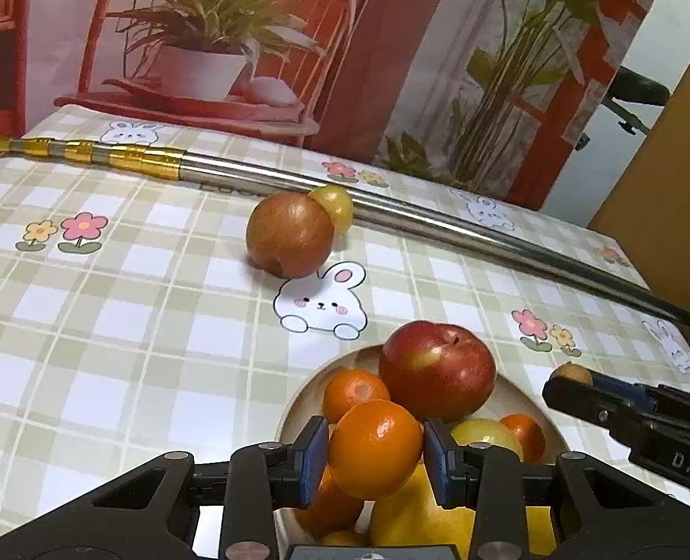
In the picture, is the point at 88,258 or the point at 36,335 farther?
the point at 88,258

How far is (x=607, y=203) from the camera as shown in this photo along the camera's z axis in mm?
676

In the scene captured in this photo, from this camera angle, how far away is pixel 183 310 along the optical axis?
274 millimetres

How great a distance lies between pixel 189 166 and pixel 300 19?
1.159ft

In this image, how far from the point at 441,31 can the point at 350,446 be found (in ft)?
2.21

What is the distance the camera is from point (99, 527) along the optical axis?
0.188 ft

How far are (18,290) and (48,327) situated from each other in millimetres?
48

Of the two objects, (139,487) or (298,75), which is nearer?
(139,487)

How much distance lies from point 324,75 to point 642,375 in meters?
0.62

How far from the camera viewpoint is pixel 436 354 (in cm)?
22.4

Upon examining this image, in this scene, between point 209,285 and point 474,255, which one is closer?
point 209,285

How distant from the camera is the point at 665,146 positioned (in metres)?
0.55

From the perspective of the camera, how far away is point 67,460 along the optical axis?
0.17 metres

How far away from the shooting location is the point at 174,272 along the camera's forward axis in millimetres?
298

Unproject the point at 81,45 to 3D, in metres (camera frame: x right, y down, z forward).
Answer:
(-0.421, -0.384, 0.507)

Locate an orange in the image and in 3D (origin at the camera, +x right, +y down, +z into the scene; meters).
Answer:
(376, 448), at (0.009, 0.052, 0.124)

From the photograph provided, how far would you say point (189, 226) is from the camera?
1.119 ft

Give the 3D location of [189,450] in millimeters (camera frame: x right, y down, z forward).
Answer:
(-84, 88, 203)
